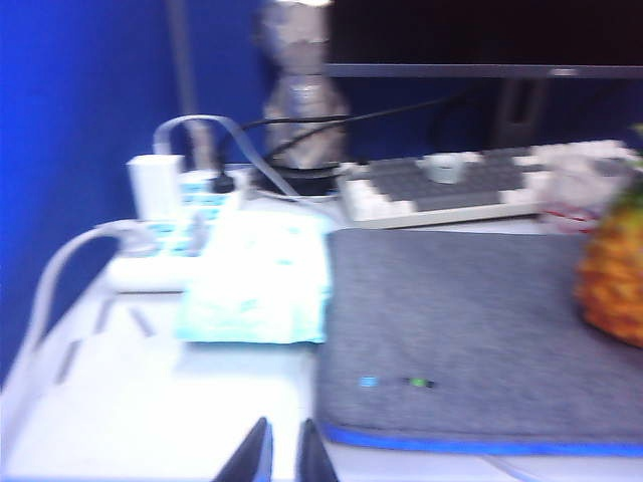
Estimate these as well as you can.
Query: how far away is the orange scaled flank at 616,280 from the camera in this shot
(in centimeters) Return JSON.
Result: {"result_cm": 34}
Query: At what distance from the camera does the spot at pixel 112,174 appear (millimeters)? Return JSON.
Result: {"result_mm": 506}
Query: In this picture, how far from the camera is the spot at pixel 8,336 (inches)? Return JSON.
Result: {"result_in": 14}
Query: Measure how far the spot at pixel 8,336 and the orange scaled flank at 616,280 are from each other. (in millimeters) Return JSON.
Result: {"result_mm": 456}
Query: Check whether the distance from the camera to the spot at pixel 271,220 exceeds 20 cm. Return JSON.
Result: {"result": true}
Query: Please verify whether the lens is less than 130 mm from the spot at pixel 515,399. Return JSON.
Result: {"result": false}
